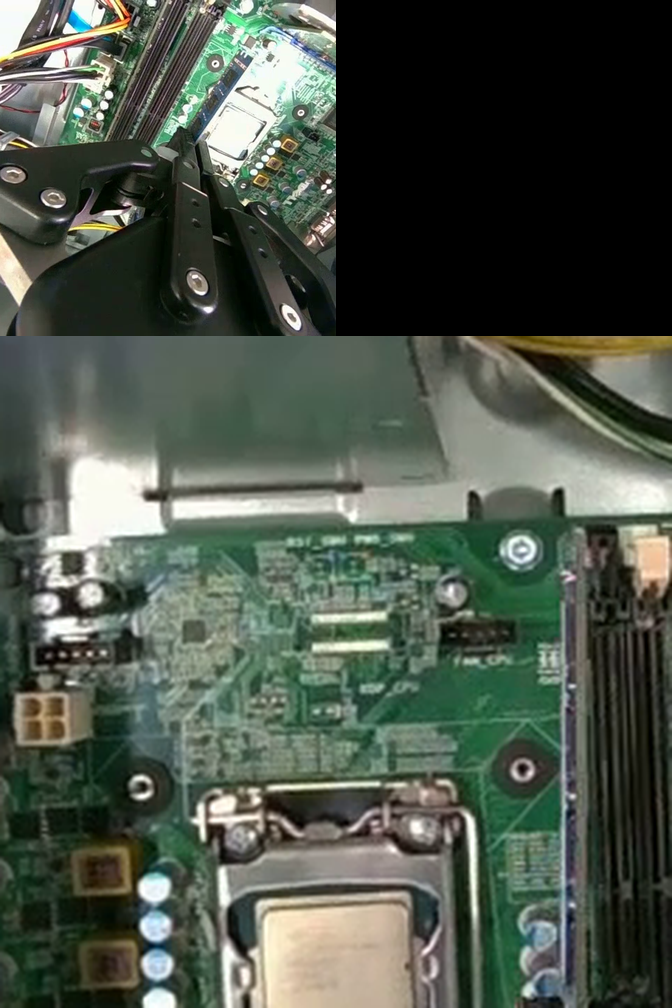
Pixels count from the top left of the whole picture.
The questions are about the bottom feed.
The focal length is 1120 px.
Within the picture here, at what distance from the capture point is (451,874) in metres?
0.219

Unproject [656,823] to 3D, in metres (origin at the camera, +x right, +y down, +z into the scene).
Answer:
(0.062, 0.030, 0.212)

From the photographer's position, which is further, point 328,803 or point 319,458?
point 328,803

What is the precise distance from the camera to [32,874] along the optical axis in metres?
0.234

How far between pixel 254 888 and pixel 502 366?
116mm

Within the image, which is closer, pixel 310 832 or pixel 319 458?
pixel 319 458

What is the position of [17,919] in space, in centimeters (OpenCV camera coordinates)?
(-6.2, 4.9, 23.5)

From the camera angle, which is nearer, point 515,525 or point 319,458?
point 319,458

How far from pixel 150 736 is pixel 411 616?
5.7cm

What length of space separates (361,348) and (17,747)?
14.8 cm

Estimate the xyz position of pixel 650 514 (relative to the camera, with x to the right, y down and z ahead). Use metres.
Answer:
(0.063, -0.031, 0.215)

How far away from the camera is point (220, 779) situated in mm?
228

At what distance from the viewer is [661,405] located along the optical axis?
223mm

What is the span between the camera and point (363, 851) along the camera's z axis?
0.724 feet

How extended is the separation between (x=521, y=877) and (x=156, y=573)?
9.4cm

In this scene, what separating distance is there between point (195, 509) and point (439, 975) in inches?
4.12

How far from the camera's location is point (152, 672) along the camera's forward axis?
229 mm

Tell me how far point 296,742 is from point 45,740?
4.6 centimetres

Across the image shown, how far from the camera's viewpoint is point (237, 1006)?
22.4cm

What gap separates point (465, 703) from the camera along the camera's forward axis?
221 millimetres

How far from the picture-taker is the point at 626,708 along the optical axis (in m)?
0.212
